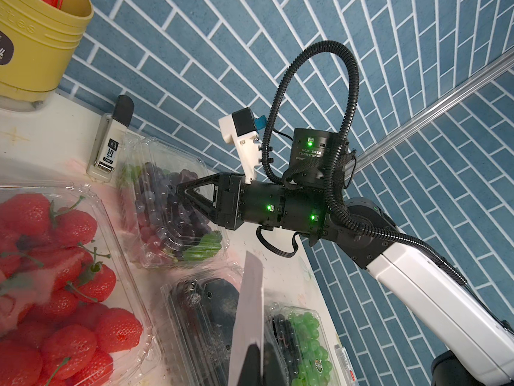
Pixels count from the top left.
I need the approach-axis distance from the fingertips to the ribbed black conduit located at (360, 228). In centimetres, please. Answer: 14.7 cm
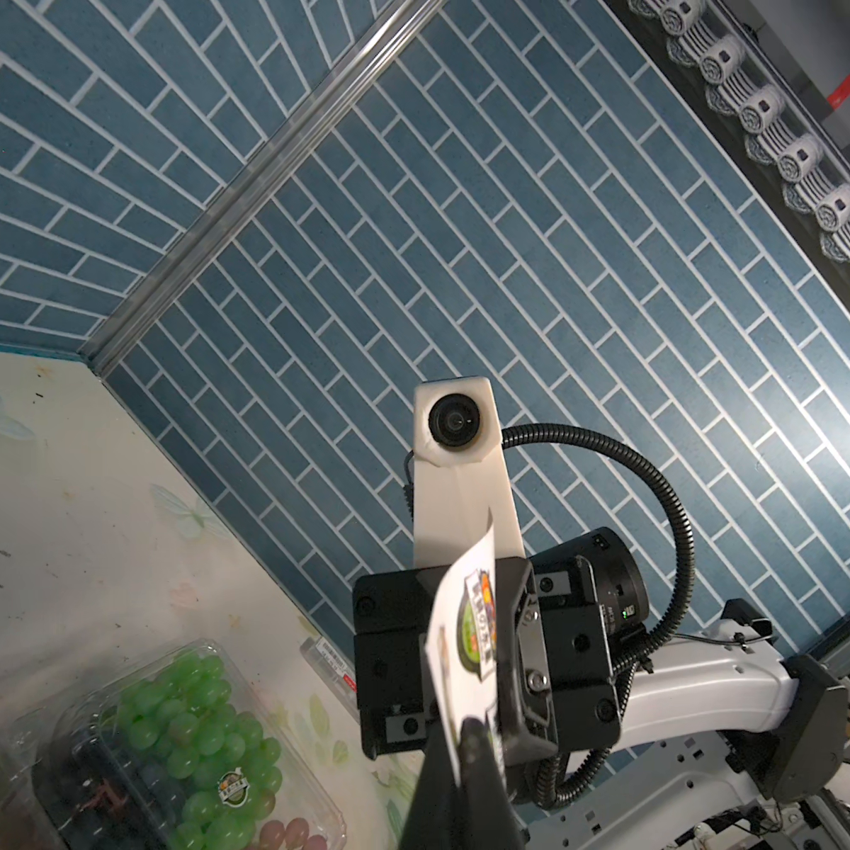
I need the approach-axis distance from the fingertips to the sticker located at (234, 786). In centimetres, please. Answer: 12.0 cm
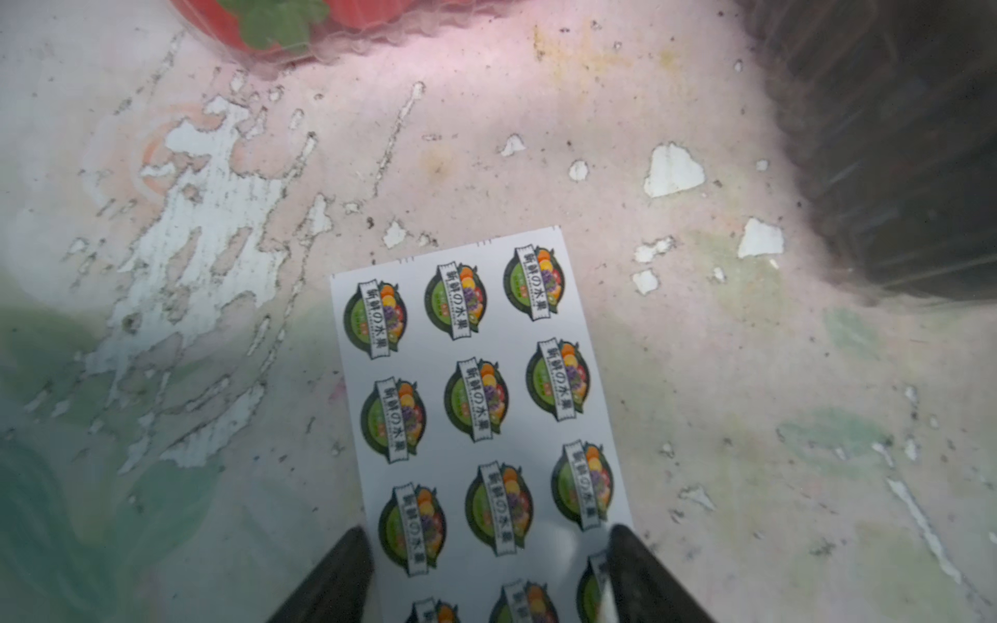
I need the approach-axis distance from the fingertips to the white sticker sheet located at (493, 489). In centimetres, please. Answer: 0.8 cm
